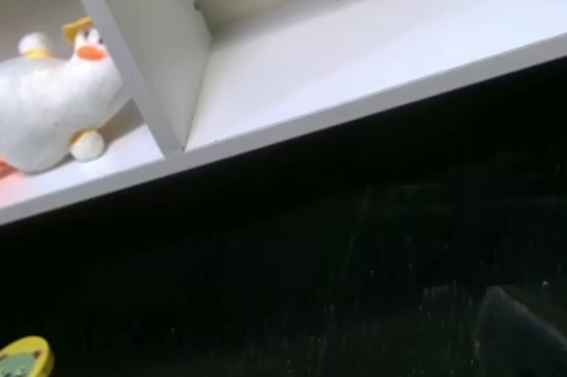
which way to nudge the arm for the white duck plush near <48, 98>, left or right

Left.

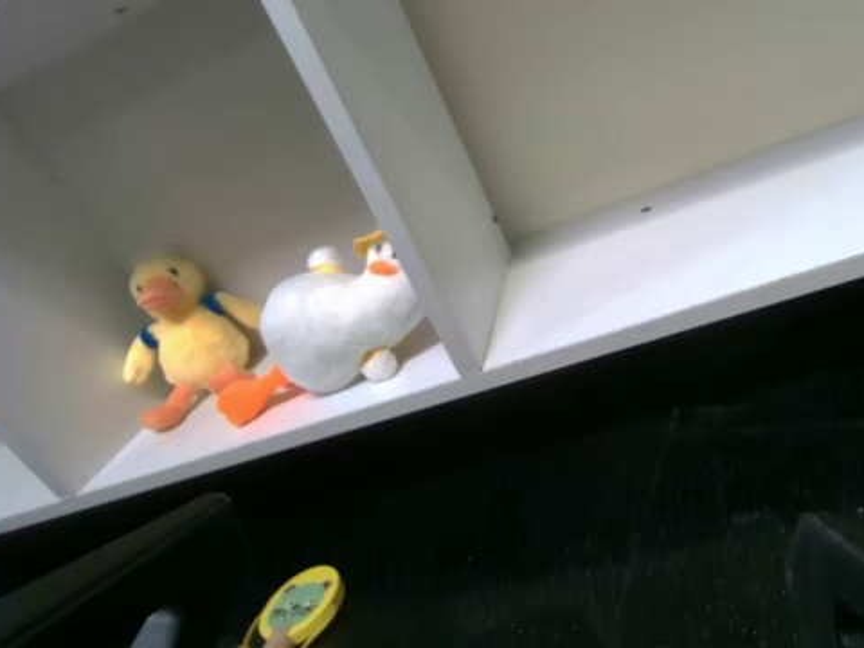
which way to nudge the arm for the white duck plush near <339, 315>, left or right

Left.

